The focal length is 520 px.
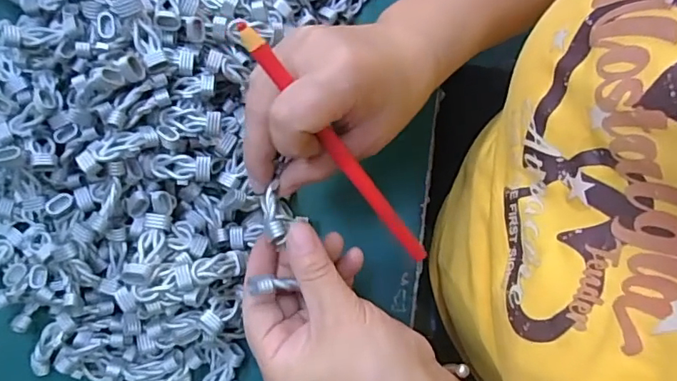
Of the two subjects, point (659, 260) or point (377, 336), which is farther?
point (377, 336)

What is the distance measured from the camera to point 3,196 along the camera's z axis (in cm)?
35.9

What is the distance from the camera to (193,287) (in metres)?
0.30

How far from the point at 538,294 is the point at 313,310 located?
104mm

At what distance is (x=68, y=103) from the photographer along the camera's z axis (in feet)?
1.09

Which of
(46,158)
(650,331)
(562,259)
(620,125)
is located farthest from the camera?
(46,158)

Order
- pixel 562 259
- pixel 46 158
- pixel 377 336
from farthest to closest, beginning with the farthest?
pixel 46 158, pixel 377 336, pixel 562 259

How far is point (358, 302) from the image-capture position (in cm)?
25.7

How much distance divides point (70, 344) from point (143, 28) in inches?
8.09

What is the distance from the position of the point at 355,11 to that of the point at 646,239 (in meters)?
0.28

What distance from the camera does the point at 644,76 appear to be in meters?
0.19

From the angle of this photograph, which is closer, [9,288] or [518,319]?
[518,319]

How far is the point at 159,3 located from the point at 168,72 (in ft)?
0.16

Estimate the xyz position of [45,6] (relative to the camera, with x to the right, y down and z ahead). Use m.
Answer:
(-0.193, -0.121, 0.339)

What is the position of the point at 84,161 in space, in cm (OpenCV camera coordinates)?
(-14.6, -1.7, 29.6)

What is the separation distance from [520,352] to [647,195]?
81mm

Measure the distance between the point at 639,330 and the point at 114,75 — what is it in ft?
0.94

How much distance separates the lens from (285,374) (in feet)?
0.83

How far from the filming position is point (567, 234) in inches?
8.93

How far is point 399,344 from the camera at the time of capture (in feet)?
0.82

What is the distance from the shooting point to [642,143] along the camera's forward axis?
19.1 centimetres

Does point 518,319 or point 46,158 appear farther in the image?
point 46,158

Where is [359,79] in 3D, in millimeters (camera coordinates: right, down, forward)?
(10, -52, 243)
